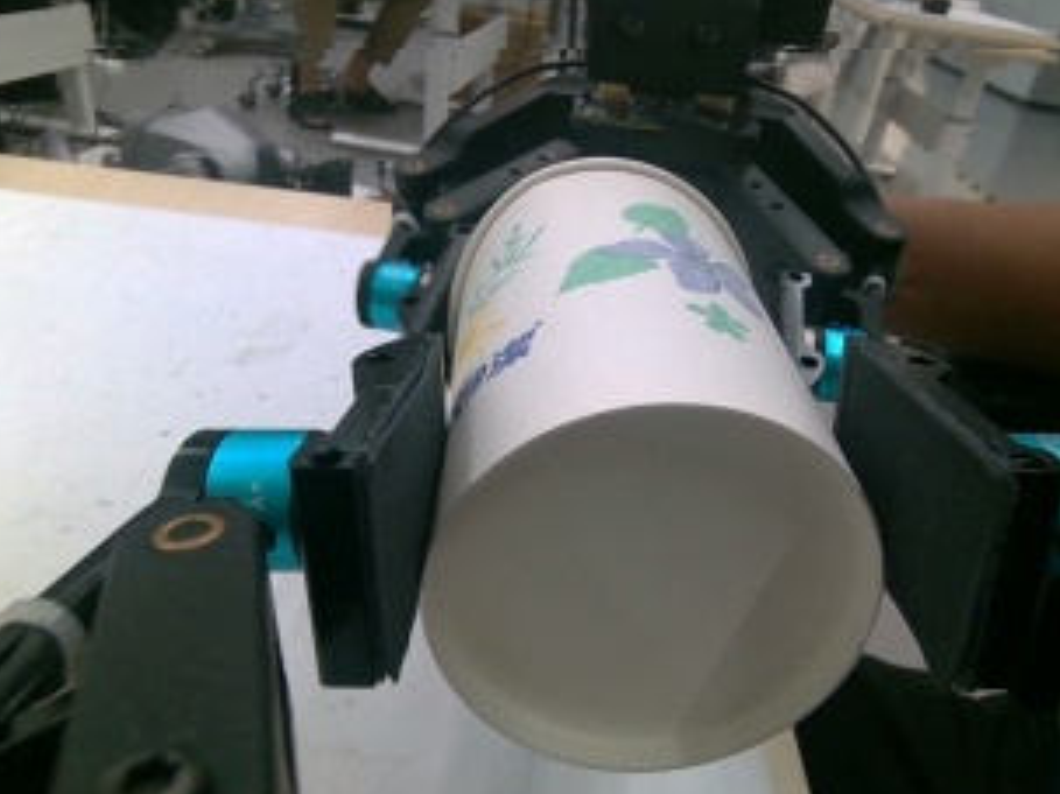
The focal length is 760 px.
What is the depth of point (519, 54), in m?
3.21
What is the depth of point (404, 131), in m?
2.89
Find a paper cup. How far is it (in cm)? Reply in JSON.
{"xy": [652, 571], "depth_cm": 8.4}
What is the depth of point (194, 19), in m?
3.94
